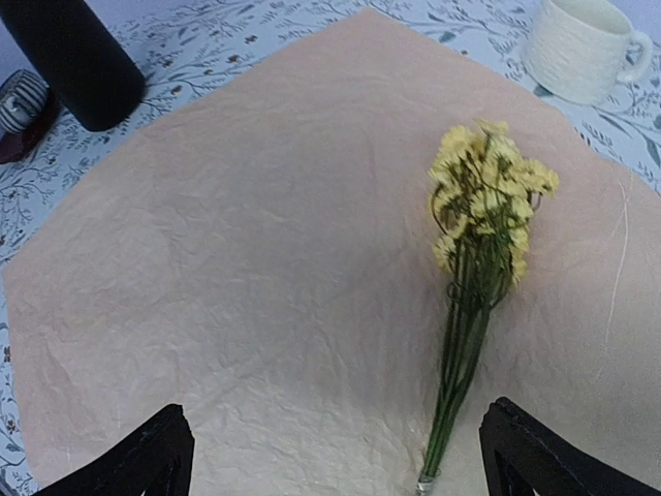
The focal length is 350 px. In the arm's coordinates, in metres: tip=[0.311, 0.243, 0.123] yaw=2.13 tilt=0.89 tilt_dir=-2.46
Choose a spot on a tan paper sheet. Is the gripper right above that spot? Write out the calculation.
Tan paper sheet: pixel (238, 271)
Going straight down, the gripper lands at: (365, 412)
Gap right in the picture ~ -0.085 m
Gap up in the picture ~ 0.097 m
Picture right, in the arm's axes = (cos(yaw), sin(yaw)) = (cos(2.13), sin(2.13)) = (-0.531, 0.848)
Picture up, in the arm's axes = (-sin(yaw), cos(yaw)) = (-0.848, -0.531)
Move = gap right * picture right + gap up * picture up = -0.085 * (-0.531, 0.848) + 0.097 * (-0.848, -0.531) = (-0.037, -0.124) m
Goal = tip + move = (0.311, 0.243) + (-0.037, -0.124) = (0.274, 0.119) m
Length of the move = sqrt((-0.037)**2 + (-0.124)**2) = 0.129 m
Lined up (within 0.02 m)? 0.129 >= 0.02, so no
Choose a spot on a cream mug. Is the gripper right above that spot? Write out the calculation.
Cream mug: pixel (581, 38)
Going straight down, the gripper lands at: (365, 412)
Gap right in the picture ~ 0.207 m
Gap up in the picture ~ 0.243 m
Picture right, in the arm's axes = (cos(yaw), sin(yaw)) = (cos(2.13), sin(2.13)) = (-0.531, 0.848)
Picture up, in the arm's axes = (-sin(yaw), cos(yaw)) = (-0.848, -0.531)
Move = gap right * picture right + gap up * picture up = 0.207 * (-0.531, 0.848) + 0.243 * (-0.848, -0.531) = (-0.316, 0.047) m
Goal = tip + move = (0.311, 0.243) + (-0.316, 0.047) = (-0.005, 0.290) m
Length of the move = sqrt((-0.316)**2 + 0.047**2) = 0.319 m
Lined up (within 0.02 m)? 0.319 >= 0.02, so no
